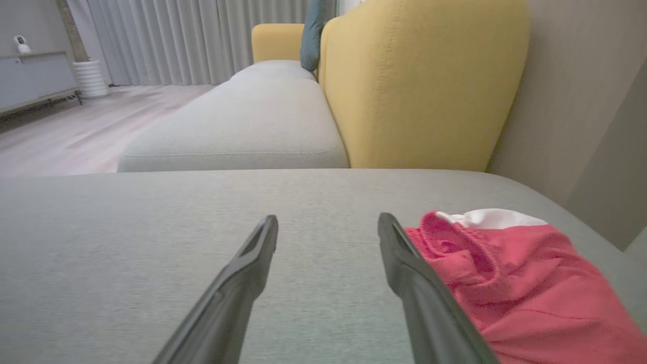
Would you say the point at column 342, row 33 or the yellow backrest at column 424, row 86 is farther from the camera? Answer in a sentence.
I'd go with the point at column 342, row 33.
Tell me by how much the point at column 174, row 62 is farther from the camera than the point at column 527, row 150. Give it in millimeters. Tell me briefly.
By about 2710 mm.
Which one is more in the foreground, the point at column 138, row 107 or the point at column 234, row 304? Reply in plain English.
The point at column 234, row 304, by the look of it.
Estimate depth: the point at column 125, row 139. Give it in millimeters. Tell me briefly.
Somewhere near 1571 mm.
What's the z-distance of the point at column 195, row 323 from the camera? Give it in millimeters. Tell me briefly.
Maybe 65 mm.
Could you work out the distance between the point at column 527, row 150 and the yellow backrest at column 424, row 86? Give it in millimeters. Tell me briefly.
~251 mm
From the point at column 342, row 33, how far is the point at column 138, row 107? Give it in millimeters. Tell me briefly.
Roughly 2330 mm.
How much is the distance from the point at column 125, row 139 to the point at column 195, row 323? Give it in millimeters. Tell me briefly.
Around 2004 mm, point to point.
